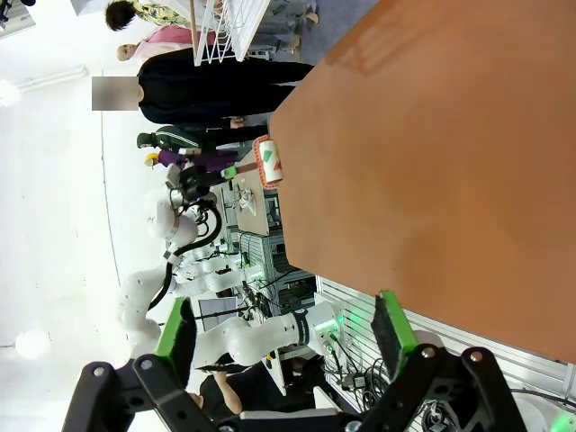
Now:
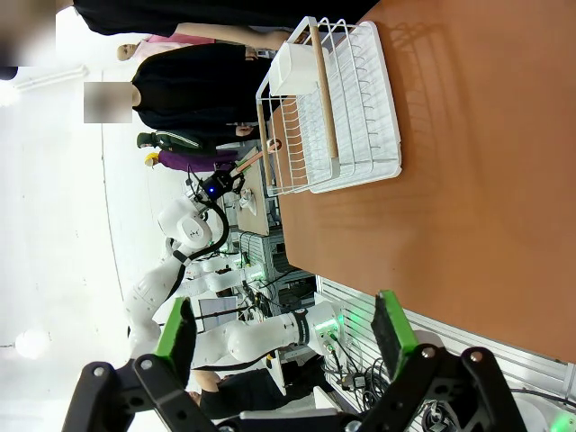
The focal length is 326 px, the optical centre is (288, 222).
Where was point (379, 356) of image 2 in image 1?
[379, 357]
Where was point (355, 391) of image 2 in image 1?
[354, 392]
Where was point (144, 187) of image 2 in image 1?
[144, 187]
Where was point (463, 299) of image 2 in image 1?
[463, 299]
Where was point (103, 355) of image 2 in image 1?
[103, 355]
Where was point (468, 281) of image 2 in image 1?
[467, 281]
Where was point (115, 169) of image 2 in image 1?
[115, 169]
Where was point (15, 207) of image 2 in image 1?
[15, 207]
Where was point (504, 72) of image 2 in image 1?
[503, 73]
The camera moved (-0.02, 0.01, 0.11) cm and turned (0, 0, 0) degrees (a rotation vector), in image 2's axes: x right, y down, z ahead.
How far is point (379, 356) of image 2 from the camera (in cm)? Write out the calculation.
In image 1: (379, 357)
Lens distortion: too large to triangulate
Depth ≈ 87.5 cm
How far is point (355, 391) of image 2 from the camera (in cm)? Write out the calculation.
In image 1: (354, 392)
Lens distortion: too large to triangulate
Depth ≈ 95.3 cm
